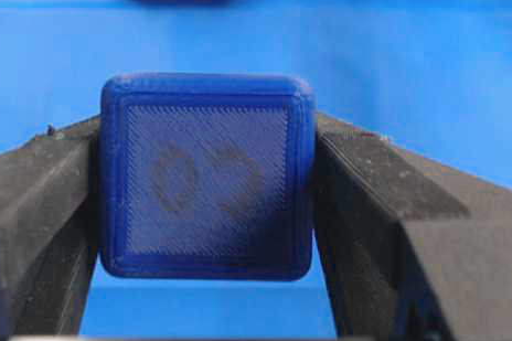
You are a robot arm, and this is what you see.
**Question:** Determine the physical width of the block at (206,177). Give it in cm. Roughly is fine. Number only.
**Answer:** 4

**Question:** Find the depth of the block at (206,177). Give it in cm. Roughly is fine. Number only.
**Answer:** 14

